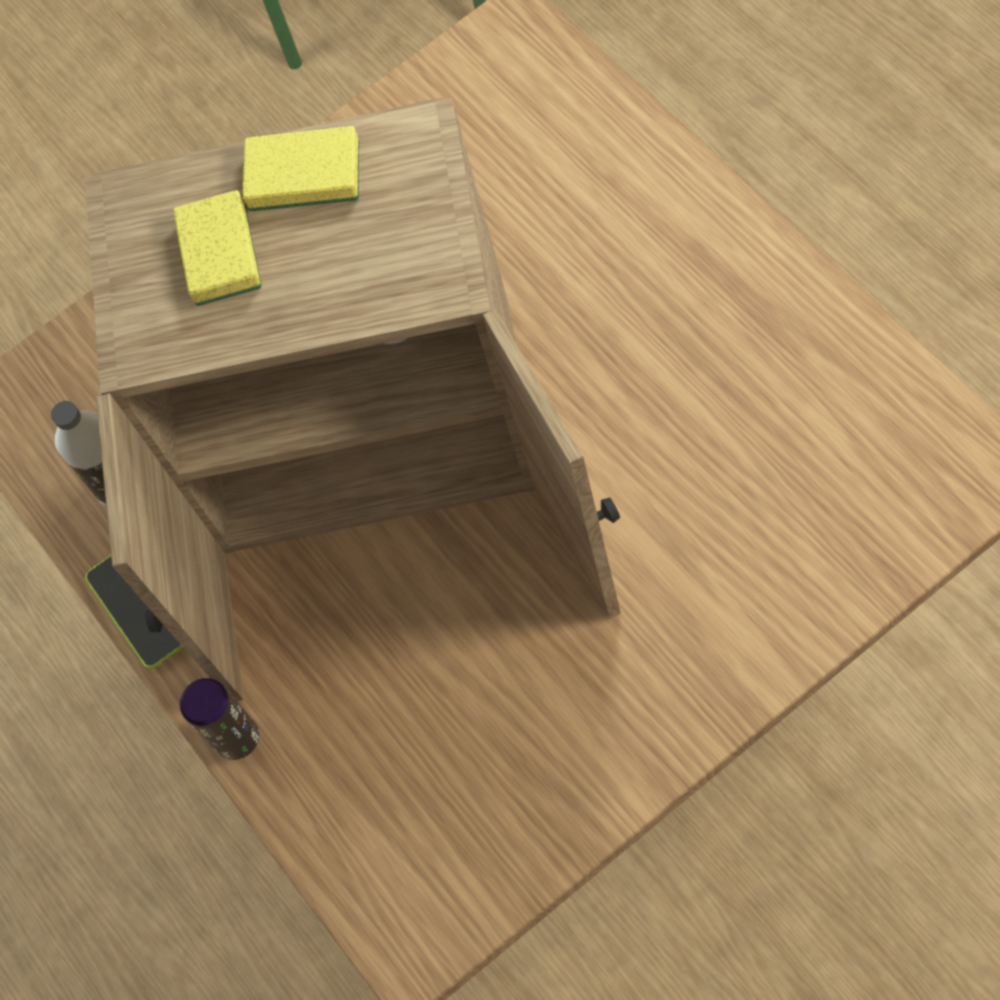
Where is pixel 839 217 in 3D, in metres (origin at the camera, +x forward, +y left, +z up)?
(3.334, -0.601, 0.500)

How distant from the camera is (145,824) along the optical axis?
10.029ft

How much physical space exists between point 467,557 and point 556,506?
0.163m

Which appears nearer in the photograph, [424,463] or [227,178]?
[227,178]

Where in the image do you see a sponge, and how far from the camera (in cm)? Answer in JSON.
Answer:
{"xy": [217, 248], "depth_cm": 183.8}

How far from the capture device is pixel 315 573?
2163 millimetres

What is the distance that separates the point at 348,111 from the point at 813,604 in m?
0.893

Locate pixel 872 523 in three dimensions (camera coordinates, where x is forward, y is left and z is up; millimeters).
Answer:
(2091, -413, -26)

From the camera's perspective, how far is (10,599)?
3.259m

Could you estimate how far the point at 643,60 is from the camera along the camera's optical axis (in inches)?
139.05

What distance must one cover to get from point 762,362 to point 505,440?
1.027 feet

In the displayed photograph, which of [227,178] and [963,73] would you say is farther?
[963,73]

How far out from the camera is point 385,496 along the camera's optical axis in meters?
2.171

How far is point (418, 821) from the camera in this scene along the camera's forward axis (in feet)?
6.647

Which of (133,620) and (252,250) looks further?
(133,620)

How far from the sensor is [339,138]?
1.871 m

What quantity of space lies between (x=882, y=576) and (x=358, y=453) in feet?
2.019

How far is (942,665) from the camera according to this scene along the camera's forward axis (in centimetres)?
297.5
